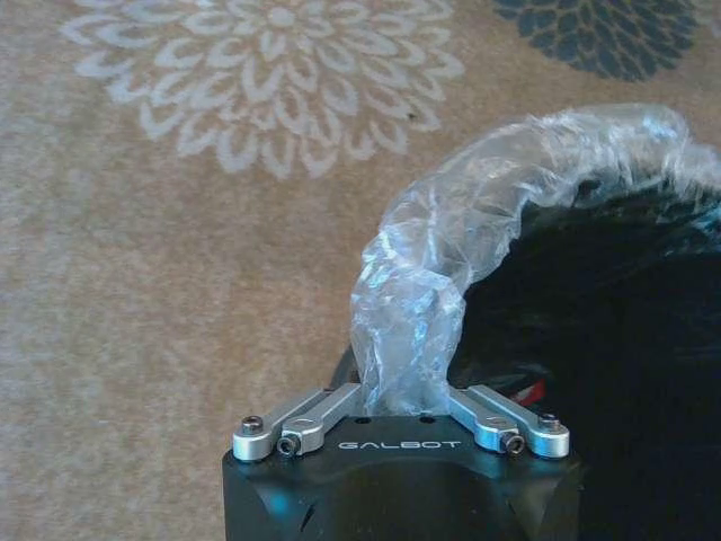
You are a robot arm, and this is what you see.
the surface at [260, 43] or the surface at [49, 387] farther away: the surface at [260, 43]
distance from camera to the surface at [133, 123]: 44 centimeters
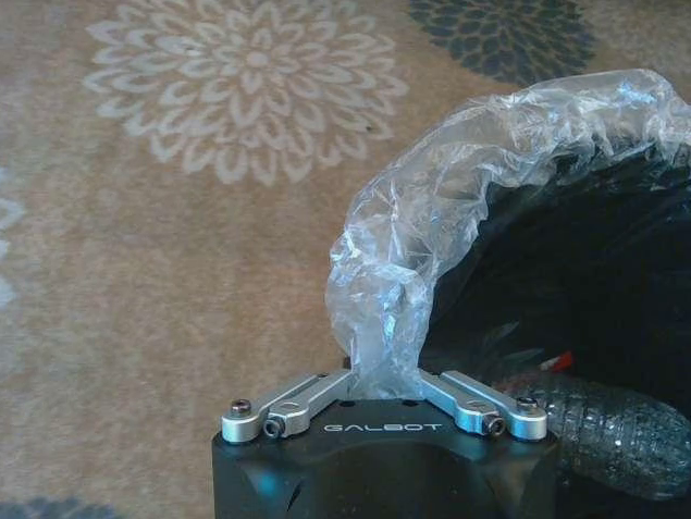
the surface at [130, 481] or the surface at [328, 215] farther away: the surface at [328, 215]
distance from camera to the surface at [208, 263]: 49 centimeters
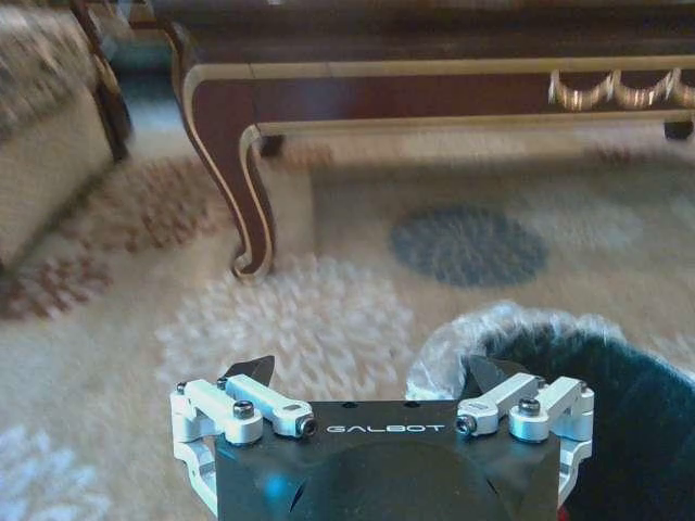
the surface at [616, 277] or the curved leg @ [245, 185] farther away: the surface at [616, 277]
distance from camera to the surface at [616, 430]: 39 centimeters
